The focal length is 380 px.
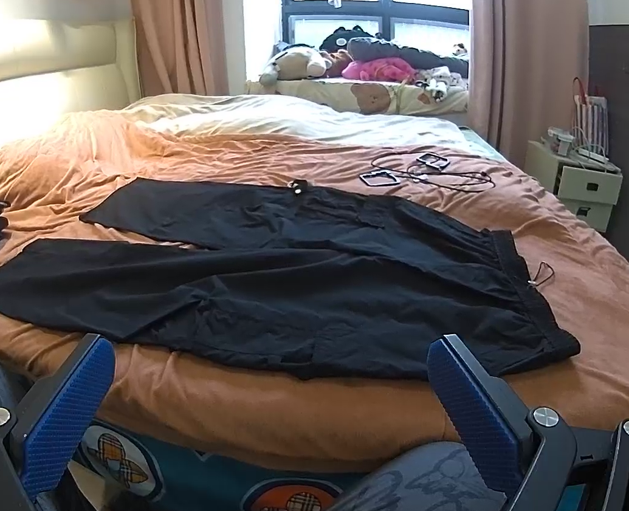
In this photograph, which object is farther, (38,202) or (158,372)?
(38,202)

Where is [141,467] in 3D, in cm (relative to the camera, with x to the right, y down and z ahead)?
(-18.2, 23.9, 35.0)

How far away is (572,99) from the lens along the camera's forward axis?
1577mm

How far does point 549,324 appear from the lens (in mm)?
353

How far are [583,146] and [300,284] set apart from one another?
183.3 cm

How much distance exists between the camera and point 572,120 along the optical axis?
5.239 feet

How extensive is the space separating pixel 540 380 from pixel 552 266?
216 millimetres

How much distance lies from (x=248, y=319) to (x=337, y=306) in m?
0.090

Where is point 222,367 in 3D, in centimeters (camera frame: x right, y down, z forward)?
(-7.8, 9.8, 31.9)

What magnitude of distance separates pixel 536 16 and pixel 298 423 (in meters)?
2.120

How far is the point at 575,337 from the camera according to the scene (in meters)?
0.348

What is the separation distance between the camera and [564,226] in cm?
55.3

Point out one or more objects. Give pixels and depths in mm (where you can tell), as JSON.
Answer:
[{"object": "black pants", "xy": [276, 282], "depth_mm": 416}, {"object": "waistband", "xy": [528, 291], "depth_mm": 401}, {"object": "orange bed cover", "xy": [215, 403], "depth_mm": 294}, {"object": "cables", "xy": [428, 175]}]

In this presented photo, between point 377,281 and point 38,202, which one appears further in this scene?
point 38,202

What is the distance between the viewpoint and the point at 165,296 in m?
0.381

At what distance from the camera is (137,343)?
13.10 inches

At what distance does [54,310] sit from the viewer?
0.357 meters
